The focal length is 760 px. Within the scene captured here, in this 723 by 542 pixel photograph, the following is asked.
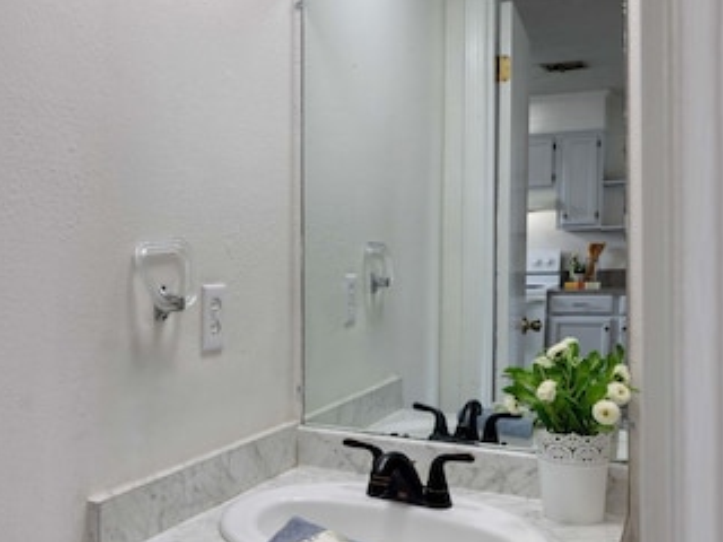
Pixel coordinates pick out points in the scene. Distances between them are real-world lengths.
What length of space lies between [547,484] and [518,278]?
398 mm

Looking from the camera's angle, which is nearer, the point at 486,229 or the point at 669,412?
the point at 669,412

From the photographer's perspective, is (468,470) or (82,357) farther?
(468,470)

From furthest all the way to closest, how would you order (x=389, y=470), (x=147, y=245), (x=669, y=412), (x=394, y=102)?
(x=394, y=102) → (x=389, y=470) → (x=147, y=245) → (x=669, y=412)

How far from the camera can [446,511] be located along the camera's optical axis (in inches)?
55.4

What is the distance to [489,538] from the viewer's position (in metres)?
1.33

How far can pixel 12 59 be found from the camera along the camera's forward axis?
3.14ft

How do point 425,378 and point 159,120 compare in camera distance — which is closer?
point 159,120

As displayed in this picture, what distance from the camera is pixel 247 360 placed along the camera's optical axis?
1535 millimetres

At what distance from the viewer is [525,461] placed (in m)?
1.53

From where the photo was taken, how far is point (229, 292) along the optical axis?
147 cm

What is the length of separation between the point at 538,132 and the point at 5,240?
41.1 inches

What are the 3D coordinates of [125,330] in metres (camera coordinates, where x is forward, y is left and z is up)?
(1.17, 0.38, -0.10)

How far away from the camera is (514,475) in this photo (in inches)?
60.4

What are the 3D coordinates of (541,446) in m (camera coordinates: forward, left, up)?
(1.44, -0.31, -0.31)

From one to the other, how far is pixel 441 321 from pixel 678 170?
51.5 inches

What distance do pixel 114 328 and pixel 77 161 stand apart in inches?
10.4

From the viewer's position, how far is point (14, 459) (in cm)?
96

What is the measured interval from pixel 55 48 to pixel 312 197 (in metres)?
0.78

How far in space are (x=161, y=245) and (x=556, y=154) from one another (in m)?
0.79

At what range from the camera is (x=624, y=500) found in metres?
1.45

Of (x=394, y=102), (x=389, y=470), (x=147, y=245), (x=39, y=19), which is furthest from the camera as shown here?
(x=394, y=102)

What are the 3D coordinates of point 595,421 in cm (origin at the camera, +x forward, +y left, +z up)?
(141, -39, -26)
